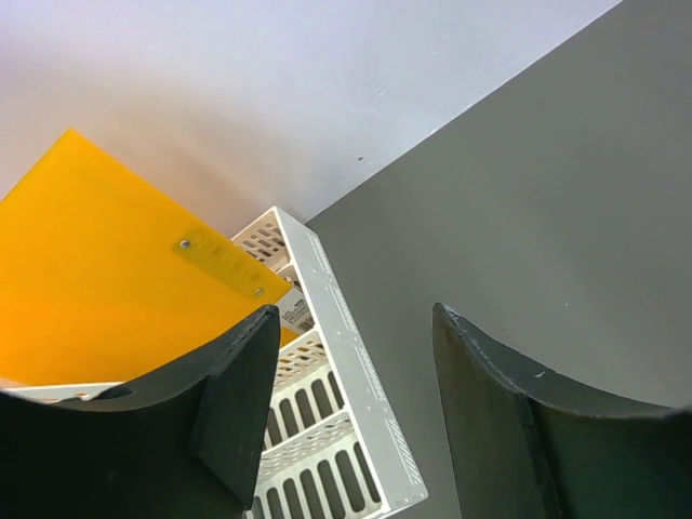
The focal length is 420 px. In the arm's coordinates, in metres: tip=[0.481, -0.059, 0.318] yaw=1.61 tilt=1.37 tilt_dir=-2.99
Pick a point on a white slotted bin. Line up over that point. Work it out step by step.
White slotted bin: at (346, 357)
Spot straight below the gripper: (513, 410)
Error right in the image ≈ -0.138 m
Error up in the image ≈ 0.049 m
Image right, in the arm's axes = (cos(yaw), sin(yaw)) = (cos(1.61), sin(1.61)) = (-0.039, 0.999)
Image up, in the arm's axes = (-sin(yaw), cos(yaw)) = (-0.999, -0.039)
Move = error right × image right + error up × image up = -0.138 × (-0.039, 0.999) + 0.049 × (-0.999, -0.039) = (-0.044, -0.140) m
Target = tip + move = (0.481, -0.059) + (-0.044, -0.140) = (0.437, -0.199) m
Length of the move = √((-0.044)² + (-0.140)²) = 0.147 m
Lined up before the move (within 0.02 m)? 0.147 ≥ 0.02, so no
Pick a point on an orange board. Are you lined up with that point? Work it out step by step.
Orange board: at (97, 270)
Spot straight below the gripper: (513, 410)
Error right in the image ≈ -0.267 m
Error up in the image ≈ 0.095 m
Image right, in the arm's axes = (cos(yaw), sin(yaw)) = (cos(1.61), sin(1.61)) = (-0.039, 0.999)
Image up, in the arm's axes = (-sin(yaw), cos(yaw)) = (-0.999, -0.039)
Move = error right × image right + error up × image up = -0.267 × (-0.039, 0.999) + 0.095 × (-0.999, -0.039) = (-0.084, -0.270) m
Target = tip + move = (0.481, -0.059) + (-0.084, -0.270) = (0.397, -0.329) m
Length of the move = √((-0.084)² + (-0.270)²) = 0.283 m
Lined up (within 0.02 m)? 0.283 ≥ 0.02, so no
